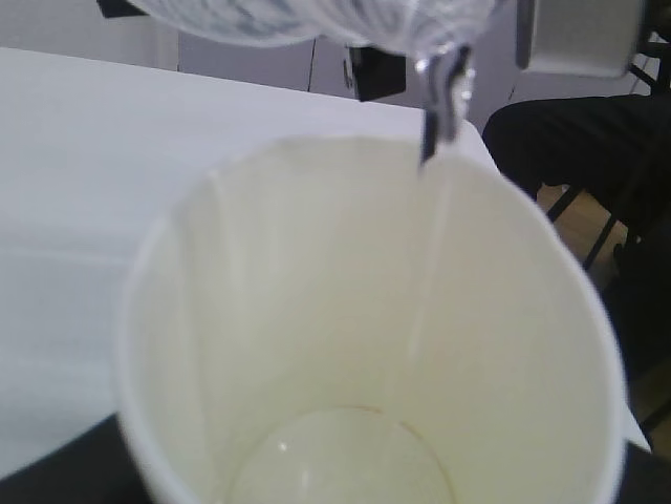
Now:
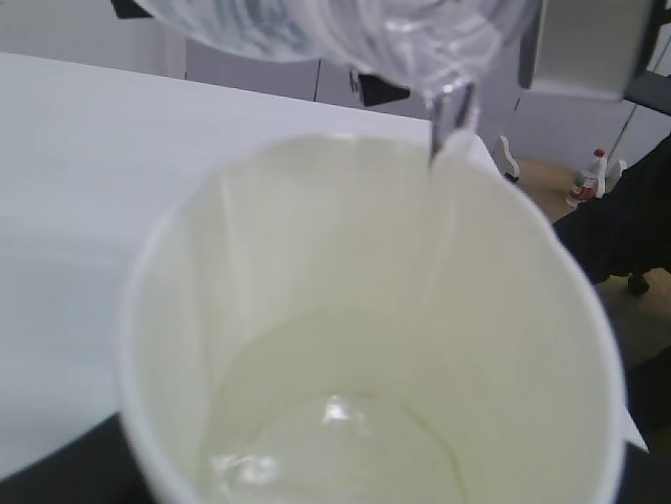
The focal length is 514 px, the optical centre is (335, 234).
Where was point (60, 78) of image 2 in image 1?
[51, 73]
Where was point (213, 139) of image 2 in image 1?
[208, 133]
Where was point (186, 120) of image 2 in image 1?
[180, 114]
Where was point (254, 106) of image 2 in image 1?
[248, 100]
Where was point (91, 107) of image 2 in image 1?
[84, 103]
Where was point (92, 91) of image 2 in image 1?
[84, 87]
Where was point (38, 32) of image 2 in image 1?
[27, 26]
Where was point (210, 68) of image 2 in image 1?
[202, 60]
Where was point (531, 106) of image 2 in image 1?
[525, 94]
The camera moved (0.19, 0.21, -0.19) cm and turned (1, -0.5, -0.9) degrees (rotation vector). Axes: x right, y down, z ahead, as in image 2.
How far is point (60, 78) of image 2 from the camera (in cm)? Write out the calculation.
Same point in image 1: (51, 73)
Lens distortion: small
Without the rotation = (51, 73) rotated by (-1, 0.5, 0.9) degrees = (61, 79)
Shift in x = 61 - 60 = 1 px, too small to triangulate
Estimated depth ≈ 44.0 cm
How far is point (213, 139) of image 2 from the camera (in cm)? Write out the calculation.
Same point in image 1: (208, 133)
Lens distortion: small
Without the rotation = (208, 133) rotated by (-1, 0.5, 0.9) degrees = (215, 141)
Shift in x = 215 - 213 = 2 px, too small to triangulate
Estimated depth ≈ 39.9 cm
